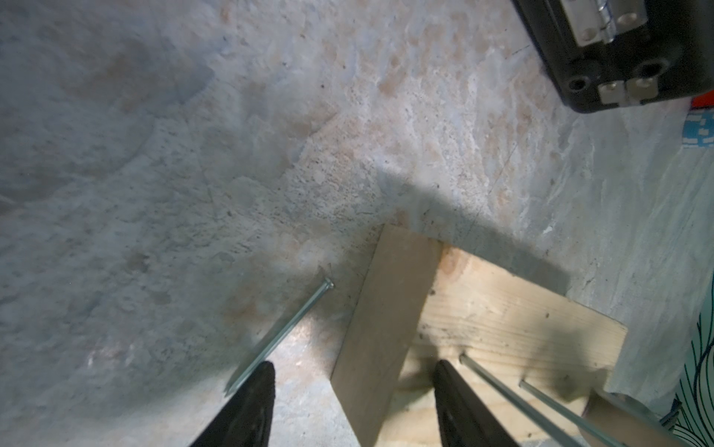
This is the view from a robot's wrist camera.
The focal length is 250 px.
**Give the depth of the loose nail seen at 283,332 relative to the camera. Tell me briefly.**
Estimated at 4.1 inches.

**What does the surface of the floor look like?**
It is grey and mottled, with uneven brownish patches.

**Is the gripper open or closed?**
It is open.

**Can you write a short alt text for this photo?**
A robot gripper's dark fingers reach toward a piece of wood with nails in it, on a concrete-like floor.

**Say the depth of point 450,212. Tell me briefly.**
Close to 5.4 inches.

